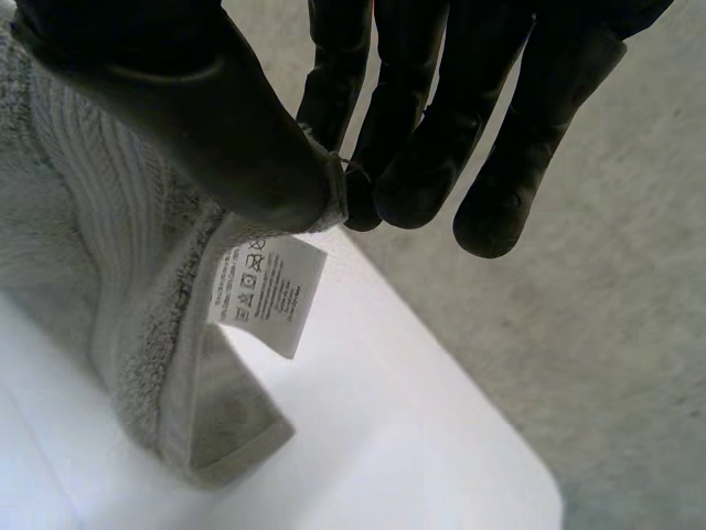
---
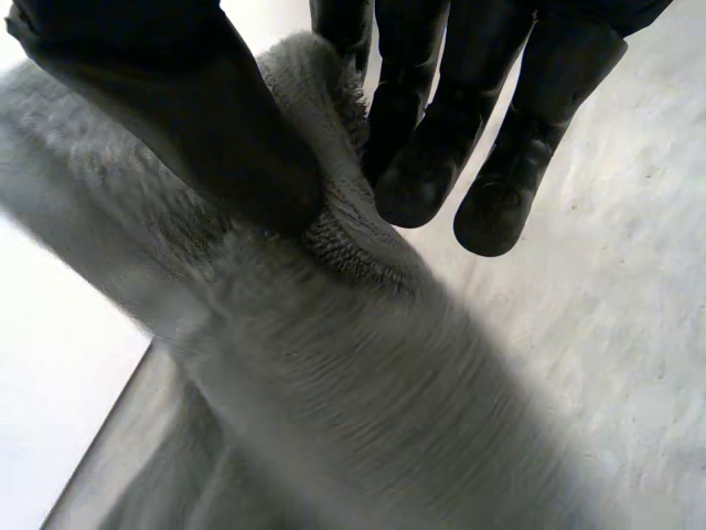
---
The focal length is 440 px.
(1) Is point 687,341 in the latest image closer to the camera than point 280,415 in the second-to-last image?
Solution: no
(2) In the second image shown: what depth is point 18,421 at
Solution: 0.717 m
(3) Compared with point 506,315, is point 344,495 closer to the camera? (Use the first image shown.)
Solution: yes
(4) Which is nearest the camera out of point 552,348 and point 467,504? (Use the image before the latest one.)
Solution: point 467,504
